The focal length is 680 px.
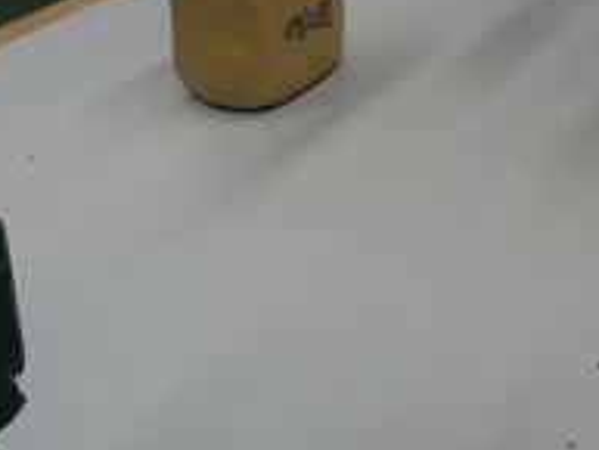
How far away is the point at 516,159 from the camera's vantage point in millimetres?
261

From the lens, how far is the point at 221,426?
176mm

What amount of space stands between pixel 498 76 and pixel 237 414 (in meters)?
0.210

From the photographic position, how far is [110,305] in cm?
22.1

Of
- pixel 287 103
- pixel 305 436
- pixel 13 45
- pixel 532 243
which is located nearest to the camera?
pixel 305 436

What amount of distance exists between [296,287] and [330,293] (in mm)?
11

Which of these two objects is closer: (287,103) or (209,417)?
(209,417)

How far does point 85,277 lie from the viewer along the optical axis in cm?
23.3

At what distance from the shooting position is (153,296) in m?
0.221

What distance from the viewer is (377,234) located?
0.772 feet

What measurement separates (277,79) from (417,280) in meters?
0.131

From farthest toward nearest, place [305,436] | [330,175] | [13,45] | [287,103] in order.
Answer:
[13,45]
[287,103]
[330,175]
[305,436]

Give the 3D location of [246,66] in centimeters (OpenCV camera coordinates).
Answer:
(-2.3, -6.8, 29.9)

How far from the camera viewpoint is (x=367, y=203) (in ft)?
0.821

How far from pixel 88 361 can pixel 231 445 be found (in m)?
0.058

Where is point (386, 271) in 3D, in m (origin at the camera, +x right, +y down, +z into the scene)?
(0.028, 0.015, 0.219)

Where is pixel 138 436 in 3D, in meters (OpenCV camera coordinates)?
(-0.044, 0.057, 0.176)

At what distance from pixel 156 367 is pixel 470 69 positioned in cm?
21.1

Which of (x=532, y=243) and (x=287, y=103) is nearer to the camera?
(x=532, y=243)

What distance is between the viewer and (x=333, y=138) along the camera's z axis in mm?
289

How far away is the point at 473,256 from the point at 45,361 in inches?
5.51

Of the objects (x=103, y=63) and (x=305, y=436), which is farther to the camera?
(x=103, y=63)

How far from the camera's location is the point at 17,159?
12.11 inches
